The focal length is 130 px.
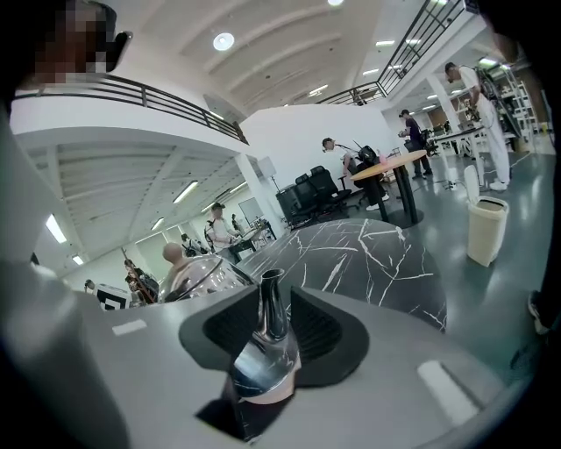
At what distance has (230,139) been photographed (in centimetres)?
271.0

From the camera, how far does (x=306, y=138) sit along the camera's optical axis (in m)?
3.285

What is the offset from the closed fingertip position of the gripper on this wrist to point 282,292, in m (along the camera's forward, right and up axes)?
(0.222, 0.020, -0.137)

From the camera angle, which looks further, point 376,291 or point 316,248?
point 316,248

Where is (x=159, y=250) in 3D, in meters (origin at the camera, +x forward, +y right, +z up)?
(4.577, -5.123, -1.273)

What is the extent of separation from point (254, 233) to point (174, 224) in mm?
4651

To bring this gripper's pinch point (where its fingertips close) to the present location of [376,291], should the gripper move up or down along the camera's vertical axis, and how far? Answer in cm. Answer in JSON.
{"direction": "down", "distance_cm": 7.4}

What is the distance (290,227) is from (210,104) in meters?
5.583

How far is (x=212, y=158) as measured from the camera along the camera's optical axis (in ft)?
9.781

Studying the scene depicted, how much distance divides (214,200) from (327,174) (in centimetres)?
475.0

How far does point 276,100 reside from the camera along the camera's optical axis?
225.29 inches

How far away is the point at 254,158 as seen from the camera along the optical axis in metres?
3.731

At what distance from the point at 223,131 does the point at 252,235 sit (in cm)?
305.4

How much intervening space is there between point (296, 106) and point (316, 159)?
170.7 centimetres

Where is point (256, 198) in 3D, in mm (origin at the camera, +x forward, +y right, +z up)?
(3194, -527, 551)

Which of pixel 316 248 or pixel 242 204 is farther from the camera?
pixel 242 204

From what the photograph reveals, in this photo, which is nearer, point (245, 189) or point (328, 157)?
point (328, 157)

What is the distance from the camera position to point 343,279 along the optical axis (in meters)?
0.264

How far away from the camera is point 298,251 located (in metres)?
0.513

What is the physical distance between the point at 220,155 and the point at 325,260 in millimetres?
3655

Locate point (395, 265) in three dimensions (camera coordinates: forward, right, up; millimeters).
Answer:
(210, 239, -90)

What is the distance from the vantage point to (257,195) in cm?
317.2

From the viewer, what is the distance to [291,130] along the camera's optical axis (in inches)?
130.84

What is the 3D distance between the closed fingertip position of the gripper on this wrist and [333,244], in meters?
0.374

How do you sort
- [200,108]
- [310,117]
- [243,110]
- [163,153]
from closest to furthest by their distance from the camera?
[163,153] → [200,108] → [310,117] → [243,110]

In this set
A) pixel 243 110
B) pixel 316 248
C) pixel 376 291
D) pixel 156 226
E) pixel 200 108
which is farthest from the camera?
pixel 243 110

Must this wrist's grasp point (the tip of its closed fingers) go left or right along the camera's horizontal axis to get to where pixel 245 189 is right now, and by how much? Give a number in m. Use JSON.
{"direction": "left", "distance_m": 1.455}
